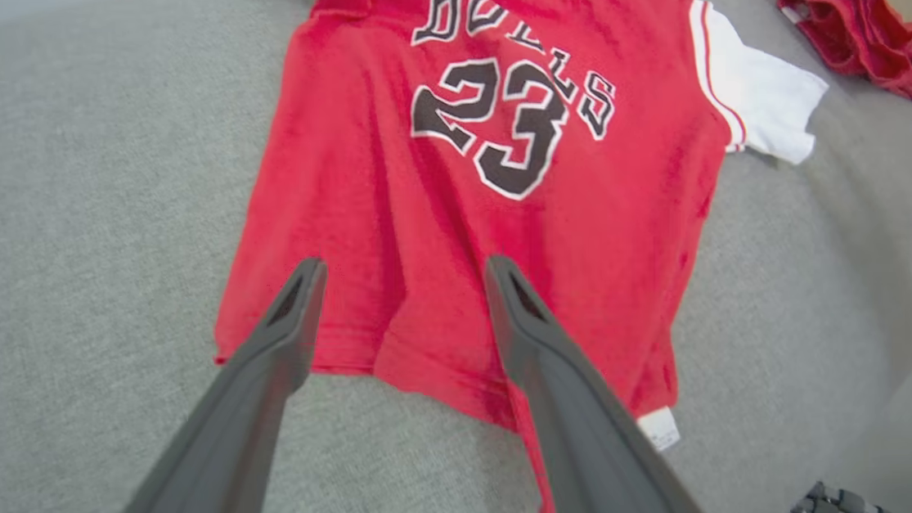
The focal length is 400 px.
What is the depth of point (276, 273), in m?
0.18
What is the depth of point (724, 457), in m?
0.18
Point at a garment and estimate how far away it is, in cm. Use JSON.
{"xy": [526, 94], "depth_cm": 21.9}
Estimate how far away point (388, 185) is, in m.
0.20
